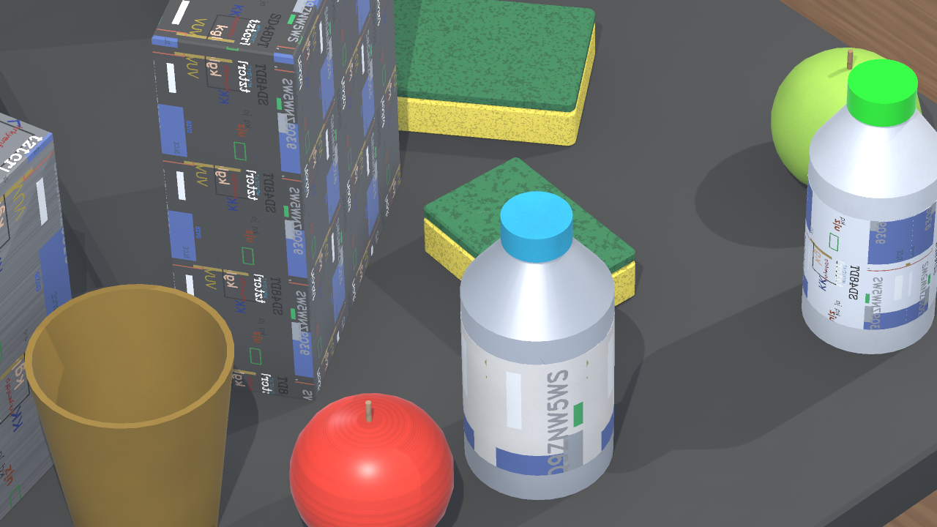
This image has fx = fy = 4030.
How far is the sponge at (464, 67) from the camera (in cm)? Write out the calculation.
Real size ≈ 9.2 cm
Edges: (396, 61), (589, 78)
Size in pixels = √((589 − 396)² + (78 − 61)²) = 194 px
Depth = focal length × real size ÷ size in pixels = 4030 × 9.2 ÷ 194 = 191.1 cm
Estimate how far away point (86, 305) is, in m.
1.687
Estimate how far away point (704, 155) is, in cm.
189.8
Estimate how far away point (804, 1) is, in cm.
320.5
